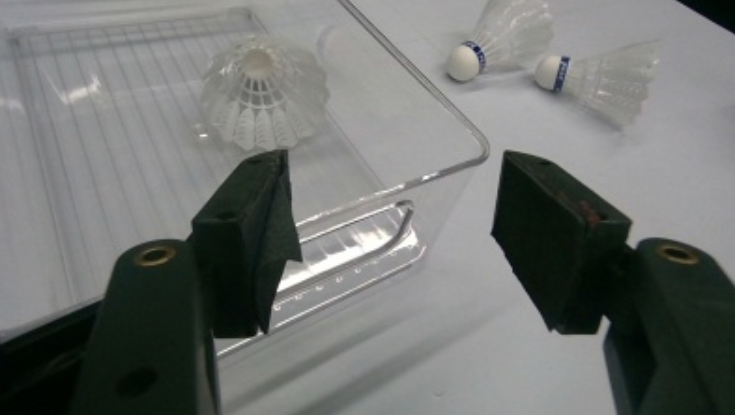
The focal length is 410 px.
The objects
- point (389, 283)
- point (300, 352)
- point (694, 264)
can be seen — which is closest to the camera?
point (694, 264)

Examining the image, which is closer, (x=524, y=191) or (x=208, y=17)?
(x=524, y=191)

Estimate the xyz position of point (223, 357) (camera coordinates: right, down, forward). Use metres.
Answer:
(-0.057, 0.060, 0.162)

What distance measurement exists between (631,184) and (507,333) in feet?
0.53

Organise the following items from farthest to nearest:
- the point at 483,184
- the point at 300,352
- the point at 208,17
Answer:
the point at 208,17 → the point at 483,184 → the point at 300,352

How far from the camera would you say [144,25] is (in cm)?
28.6

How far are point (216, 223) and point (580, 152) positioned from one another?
280mm

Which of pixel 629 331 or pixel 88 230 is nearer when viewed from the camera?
pixel 629 331

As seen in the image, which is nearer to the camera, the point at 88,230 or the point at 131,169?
the point at 88,230

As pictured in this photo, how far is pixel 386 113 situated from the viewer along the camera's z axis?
0.27 metres

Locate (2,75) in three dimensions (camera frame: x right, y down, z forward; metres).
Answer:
(-0.208, -0.075, 0.234)

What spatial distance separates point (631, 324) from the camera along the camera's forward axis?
0.07 m

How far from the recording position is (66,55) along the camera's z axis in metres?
0.25

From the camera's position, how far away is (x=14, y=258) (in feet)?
0.57

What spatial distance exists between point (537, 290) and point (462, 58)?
244 mm

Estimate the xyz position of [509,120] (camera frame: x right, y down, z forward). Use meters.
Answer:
(0.103, -0.063, 0.293)

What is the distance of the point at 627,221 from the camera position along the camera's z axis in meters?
0.08

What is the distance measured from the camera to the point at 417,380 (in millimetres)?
170

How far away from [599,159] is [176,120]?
28.0cm

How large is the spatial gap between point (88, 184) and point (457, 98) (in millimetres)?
236

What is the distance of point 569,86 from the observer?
1.021 ft

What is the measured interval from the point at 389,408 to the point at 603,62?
0.28m

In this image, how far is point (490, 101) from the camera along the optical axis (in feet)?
0.99
